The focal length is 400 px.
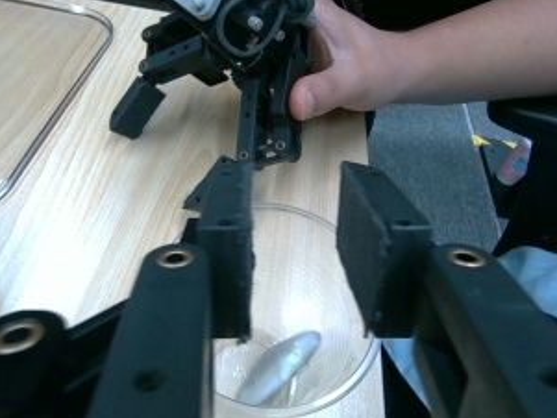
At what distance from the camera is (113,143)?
27.8 cm

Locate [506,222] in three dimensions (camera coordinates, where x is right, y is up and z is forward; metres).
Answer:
(0.651, -0.040, 1.161)

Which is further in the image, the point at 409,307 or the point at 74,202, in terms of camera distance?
the point at 74,202

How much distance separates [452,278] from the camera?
7.2 cm

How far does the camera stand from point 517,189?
3.928ft

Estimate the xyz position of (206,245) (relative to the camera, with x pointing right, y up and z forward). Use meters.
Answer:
(-0.015, -0.007, 0.081)

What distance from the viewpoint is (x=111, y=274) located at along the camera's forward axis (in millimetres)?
220

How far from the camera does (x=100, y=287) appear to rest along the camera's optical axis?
0.701 feet

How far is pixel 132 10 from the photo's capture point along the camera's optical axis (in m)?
0.385

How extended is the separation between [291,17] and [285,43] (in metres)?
0.014

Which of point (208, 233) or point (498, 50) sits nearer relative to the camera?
point (208, 233)

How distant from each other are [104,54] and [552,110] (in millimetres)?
368

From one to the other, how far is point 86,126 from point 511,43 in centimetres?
30.5

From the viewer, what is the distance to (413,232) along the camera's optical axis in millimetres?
81

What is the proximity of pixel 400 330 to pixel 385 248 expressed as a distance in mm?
21

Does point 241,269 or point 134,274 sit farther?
point 134,274

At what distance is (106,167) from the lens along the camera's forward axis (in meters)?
0.264

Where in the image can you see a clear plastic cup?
(293, 309)
